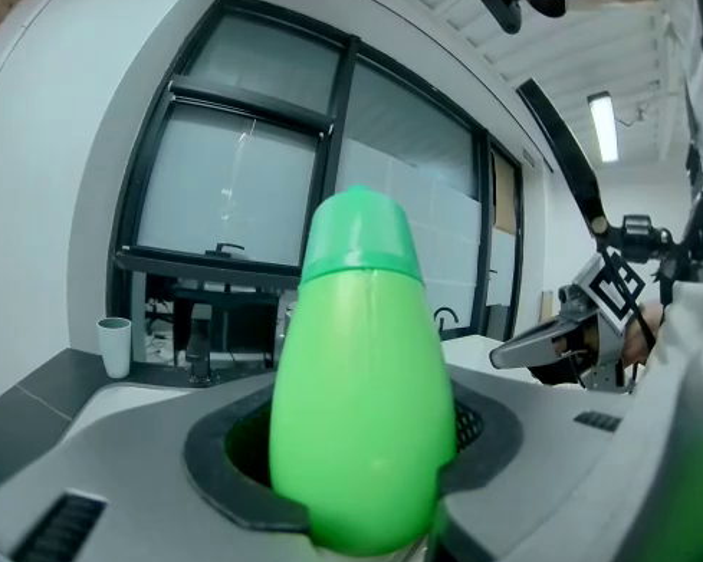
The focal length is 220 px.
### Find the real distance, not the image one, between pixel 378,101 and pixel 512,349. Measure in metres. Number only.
1.62

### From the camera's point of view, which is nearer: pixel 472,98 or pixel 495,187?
pixel 472,98

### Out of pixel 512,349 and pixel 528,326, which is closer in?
pixel 512,349

